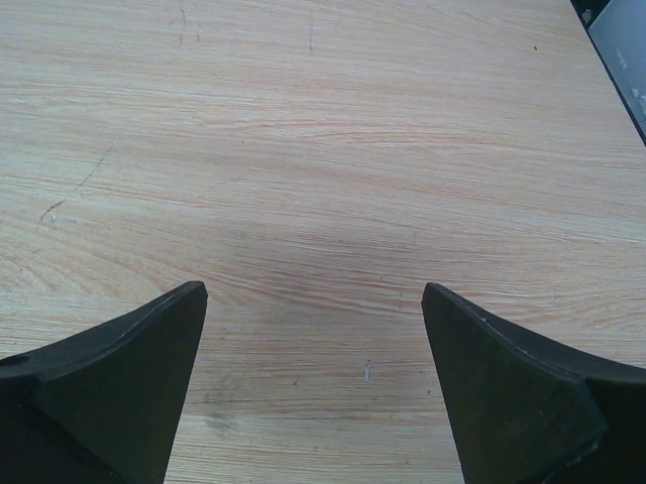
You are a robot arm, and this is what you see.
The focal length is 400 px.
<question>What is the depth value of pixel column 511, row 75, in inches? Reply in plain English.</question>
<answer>From the lens, pixel column 511, row 75 is about 13.1 in away.</answer>
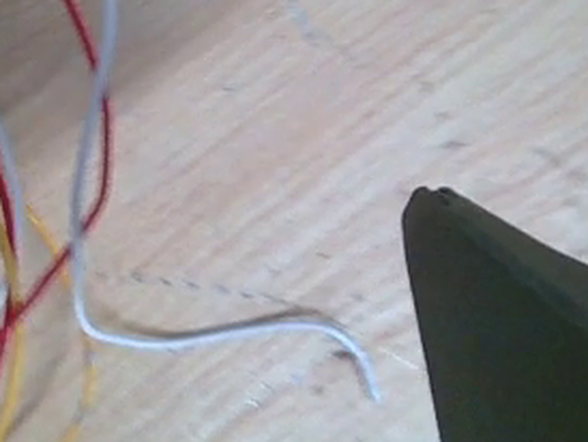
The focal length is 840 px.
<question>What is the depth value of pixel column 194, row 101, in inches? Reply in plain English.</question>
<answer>From the lens, pixel column 194, row 101 is about 7.5 in away.</answer>
